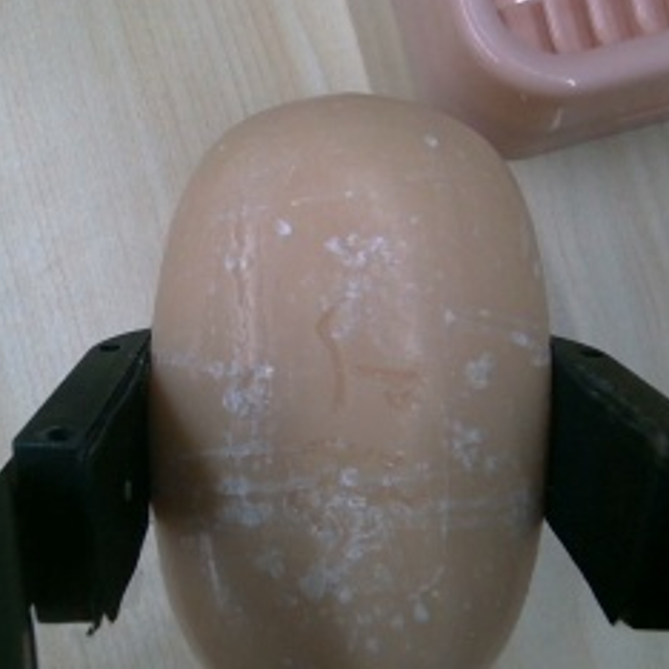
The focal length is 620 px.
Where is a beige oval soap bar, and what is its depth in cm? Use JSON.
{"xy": [350, 395], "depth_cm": 7.1}
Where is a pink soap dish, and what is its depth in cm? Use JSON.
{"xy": [558, 61], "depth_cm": 10.3}
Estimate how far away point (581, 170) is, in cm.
14.0
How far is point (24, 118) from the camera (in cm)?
14.6
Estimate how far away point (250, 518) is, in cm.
7.4
